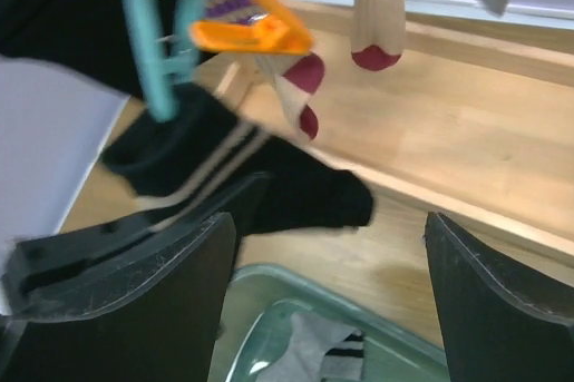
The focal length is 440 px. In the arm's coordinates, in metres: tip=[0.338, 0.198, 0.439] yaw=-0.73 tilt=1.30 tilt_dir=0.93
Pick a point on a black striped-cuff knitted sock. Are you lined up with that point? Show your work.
Black striped-cuff knitted sock: at (181, 162)
Spot straight below the gripper: (445, 316)
Error right in the picture ≈ -0.080 m
Error up in the picture ≈ 0.043 m
Picture right, in the arm's axes = (cos(yaw), sin(yaw)) = (cos(-0.73), sin(-0.73)) = (0.745, -0.667)
Picture up, in the arm's axes = (-sin(yaw), cos(yaw)) = (0.667, 0.745)
Move = error right × picture right + error up × picture up = -0.080 × (0.745, -0.667) + 0.043 × (0.667, 0.745) = (-0.031, 0.085) m
Goal = tip + move = (0.338, 0.198) + (-0.031, 0.085) = (0.307, 0.283) m
Length of the move = √((-0.031)² + 0.085²) = 0.090 m
Lined up (within 0.02 m)? 0.090 ≥ 0.02, so no
